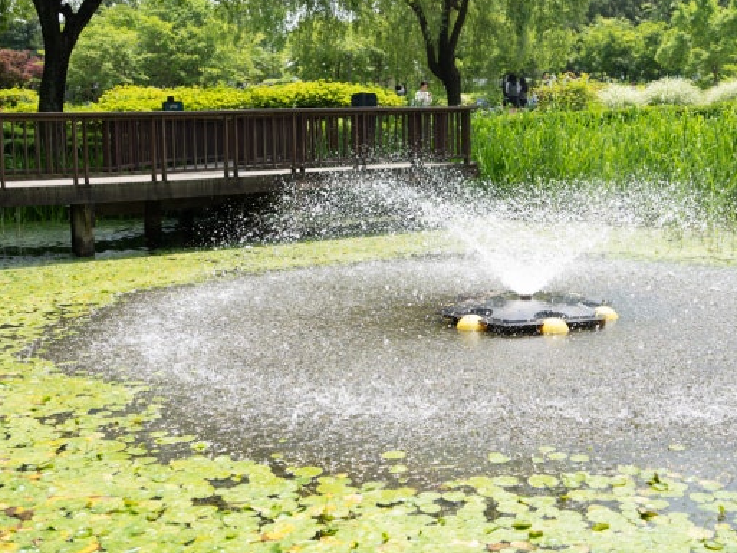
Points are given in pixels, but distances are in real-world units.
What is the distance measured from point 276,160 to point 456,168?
2734 mm

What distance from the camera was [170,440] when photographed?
15.4 feet

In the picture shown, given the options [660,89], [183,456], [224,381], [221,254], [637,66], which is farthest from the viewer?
[637,66]

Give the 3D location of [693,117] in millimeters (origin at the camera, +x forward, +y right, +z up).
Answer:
(12818, 4480, 2196)

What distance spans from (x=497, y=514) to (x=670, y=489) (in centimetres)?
73

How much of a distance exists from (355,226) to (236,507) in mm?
9153

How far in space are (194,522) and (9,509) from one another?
2.56 ft

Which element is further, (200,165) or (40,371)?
(200,165)

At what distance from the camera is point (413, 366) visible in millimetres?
5839

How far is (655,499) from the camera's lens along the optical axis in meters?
3.70

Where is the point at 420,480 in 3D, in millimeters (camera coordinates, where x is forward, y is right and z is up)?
(4033, 219, -844)

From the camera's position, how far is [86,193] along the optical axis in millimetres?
11226

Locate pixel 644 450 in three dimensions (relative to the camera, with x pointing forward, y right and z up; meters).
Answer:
(4.26, 1.23, -0.78)

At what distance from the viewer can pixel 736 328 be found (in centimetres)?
647

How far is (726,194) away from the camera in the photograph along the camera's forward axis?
36.1 ft

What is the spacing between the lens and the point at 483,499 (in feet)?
12.5

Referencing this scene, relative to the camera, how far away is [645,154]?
1217 centimetres

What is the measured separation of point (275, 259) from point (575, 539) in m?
7.45

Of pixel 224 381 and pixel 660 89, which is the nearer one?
pixel 224 381

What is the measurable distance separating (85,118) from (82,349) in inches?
222

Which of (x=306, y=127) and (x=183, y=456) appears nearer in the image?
(x=183, y=456)

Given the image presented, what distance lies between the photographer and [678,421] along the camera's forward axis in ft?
15.2

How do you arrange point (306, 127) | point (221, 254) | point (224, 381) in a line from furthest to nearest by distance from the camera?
1. point (306, 127)
2. point (221, 254)
3. point (224, 381)
